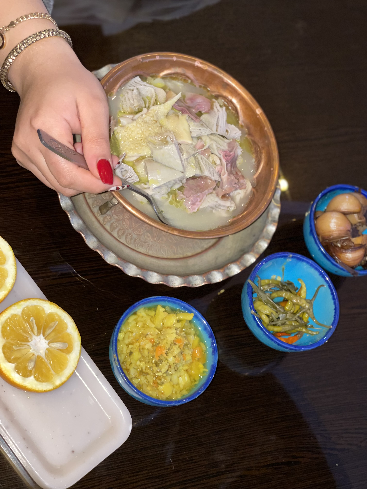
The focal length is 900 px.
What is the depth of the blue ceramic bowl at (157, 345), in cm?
75.2
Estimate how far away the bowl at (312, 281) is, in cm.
81.3
